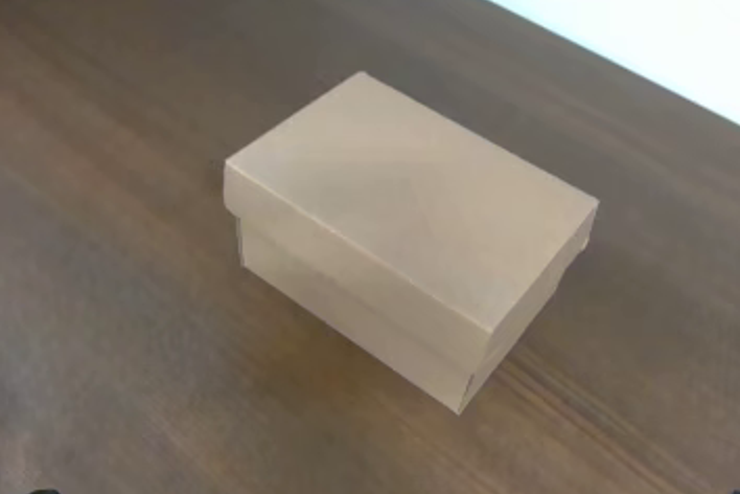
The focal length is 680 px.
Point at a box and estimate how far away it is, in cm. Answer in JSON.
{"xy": [412, 233], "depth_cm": 39.9}
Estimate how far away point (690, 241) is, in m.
0.572
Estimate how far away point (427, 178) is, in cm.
42.9
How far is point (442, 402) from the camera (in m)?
0.447
